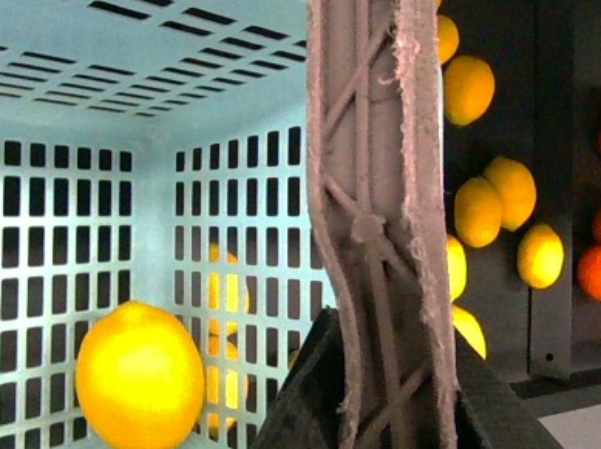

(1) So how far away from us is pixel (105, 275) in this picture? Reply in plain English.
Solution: Roughly 14.7 inches from the viewpoint.
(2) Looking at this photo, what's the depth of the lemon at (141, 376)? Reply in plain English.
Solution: Roughly 12.2 inches from the viewpoint.
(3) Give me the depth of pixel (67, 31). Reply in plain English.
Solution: Roughly 8.7 inches.
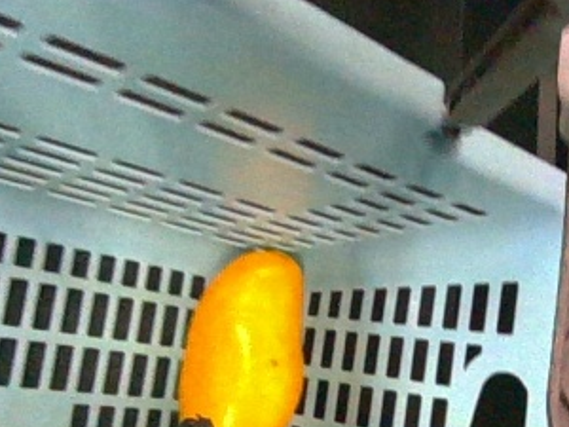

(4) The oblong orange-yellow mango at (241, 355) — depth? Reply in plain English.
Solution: The oblong orange-yellow mango at (241, 355) sits about 14.6 inches away.
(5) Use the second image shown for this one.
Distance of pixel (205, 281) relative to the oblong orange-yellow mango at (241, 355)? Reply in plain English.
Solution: Approximately 2.1 inches.
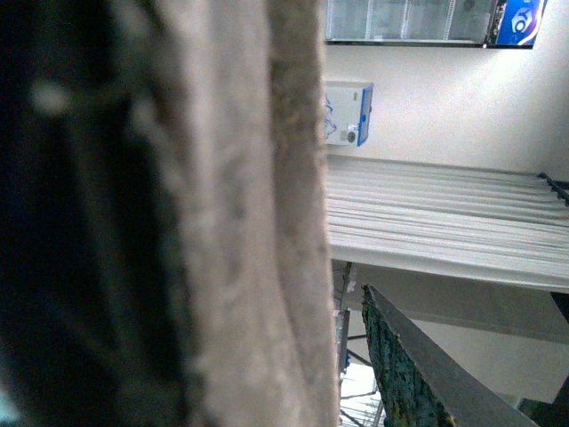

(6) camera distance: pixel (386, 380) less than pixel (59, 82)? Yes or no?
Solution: no
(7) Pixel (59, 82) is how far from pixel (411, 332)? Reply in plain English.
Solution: Roughly 3.3 inches in a straight line.
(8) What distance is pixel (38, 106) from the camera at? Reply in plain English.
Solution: 2.2 inches.
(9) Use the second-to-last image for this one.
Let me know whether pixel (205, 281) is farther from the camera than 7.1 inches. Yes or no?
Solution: yes
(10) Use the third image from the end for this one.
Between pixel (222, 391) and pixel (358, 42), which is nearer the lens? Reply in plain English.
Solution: Should be pixel (358, 42).
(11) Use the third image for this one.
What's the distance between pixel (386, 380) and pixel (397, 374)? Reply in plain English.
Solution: Estimated: 0.3 inches.
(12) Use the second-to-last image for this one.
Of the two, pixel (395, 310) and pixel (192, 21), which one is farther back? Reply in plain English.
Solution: Pixel (395, 310), by depth.
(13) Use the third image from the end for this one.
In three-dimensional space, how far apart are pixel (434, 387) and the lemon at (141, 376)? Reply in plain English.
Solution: I get 10.3 inches.
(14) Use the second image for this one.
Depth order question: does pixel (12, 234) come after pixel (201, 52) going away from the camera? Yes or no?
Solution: yes
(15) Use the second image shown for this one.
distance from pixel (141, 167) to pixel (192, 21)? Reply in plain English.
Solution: It comes to 4.7 inches.
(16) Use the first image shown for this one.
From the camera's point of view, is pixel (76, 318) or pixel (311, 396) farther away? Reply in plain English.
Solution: It would be pixel (76, 318).
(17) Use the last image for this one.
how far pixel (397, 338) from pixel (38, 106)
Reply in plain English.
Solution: That's roughly 3.2 inches.
